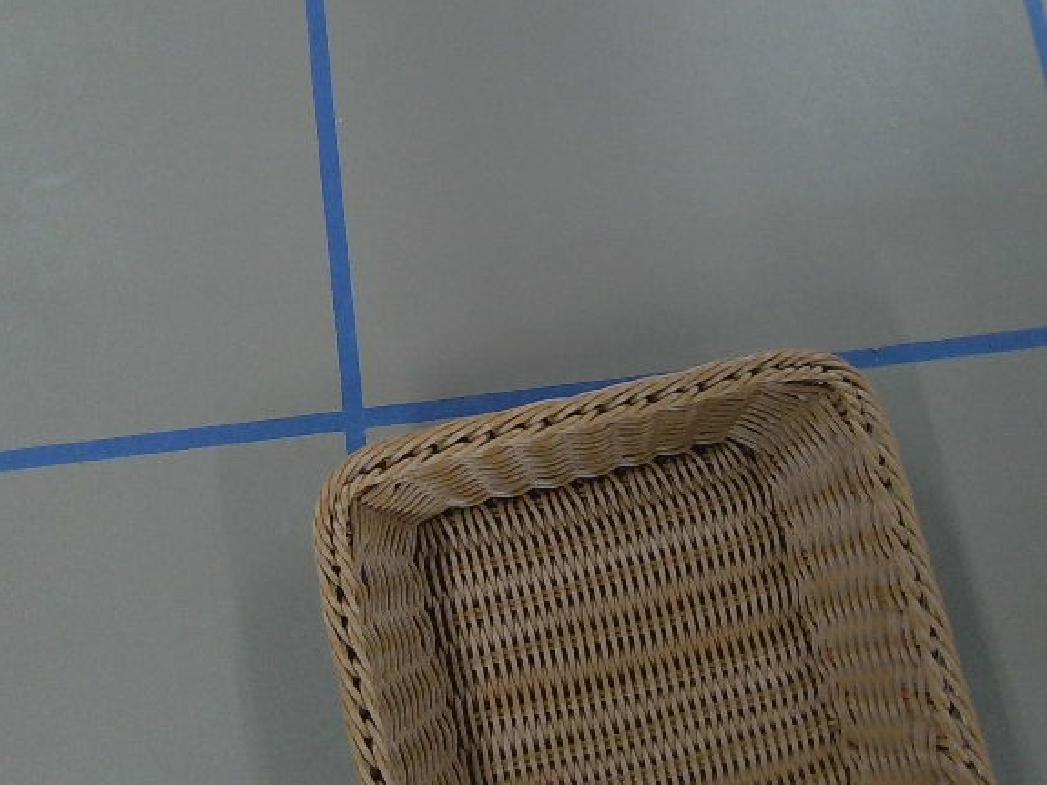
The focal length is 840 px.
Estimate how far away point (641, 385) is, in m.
0.361
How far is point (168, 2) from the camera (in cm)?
47.0
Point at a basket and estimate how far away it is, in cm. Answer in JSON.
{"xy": [652, 580], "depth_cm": 39.8}
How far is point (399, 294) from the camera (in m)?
0.441
